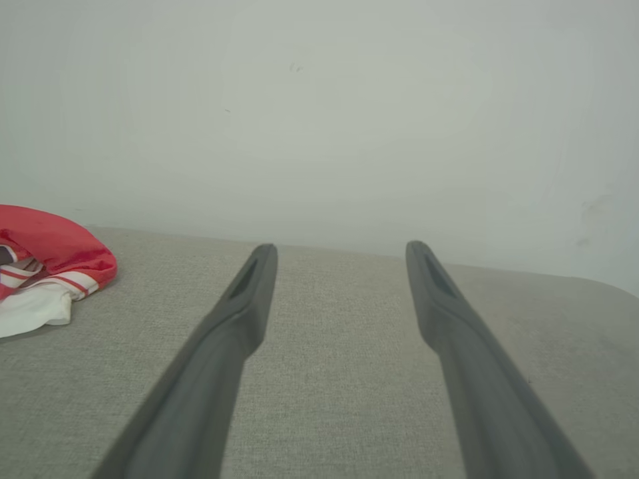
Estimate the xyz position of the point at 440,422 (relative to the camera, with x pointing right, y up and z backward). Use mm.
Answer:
(97, -149, -255)

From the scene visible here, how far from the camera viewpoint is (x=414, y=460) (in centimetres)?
22.8

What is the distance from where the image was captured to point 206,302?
346 millimetres

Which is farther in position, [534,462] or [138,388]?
[138,388]

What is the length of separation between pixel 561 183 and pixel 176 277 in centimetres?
77.6

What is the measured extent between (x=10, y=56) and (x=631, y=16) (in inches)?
43.41

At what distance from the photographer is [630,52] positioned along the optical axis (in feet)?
1.814

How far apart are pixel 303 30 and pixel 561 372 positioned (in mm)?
602

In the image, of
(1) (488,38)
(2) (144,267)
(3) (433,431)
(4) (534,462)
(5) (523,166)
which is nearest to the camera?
(4) (534,462)

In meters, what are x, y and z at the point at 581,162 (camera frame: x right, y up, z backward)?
(0.581, 0.171, -0.649)

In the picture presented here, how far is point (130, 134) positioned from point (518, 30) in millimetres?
718

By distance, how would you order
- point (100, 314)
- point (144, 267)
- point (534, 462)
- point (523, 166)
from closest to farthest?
point (534, 462) → point (100, 314) → point (144, 267) → point (523, 166)

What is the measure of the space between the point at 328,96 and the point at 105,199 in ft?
1.486

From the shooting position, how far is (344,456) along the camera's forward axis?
0.743 feet

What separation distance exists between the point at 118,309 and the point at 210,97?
0.392 metres

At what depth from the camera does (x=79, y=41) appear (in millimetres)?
524

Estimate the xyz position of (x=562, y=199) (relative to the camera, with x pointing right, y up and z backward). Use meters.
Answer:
(0.559, 0.092, -0.682)

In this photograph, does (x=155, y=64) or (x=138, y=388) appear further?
(x=155, y=64)

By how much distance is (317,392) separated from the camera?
0.876 feet

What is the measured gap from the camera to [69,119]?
575 mm

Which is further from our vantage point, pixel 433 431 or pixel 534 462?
pixel 433 431

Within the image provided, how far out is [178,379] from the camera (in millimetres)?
65

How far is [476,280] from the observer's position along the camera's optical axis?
0.485 m
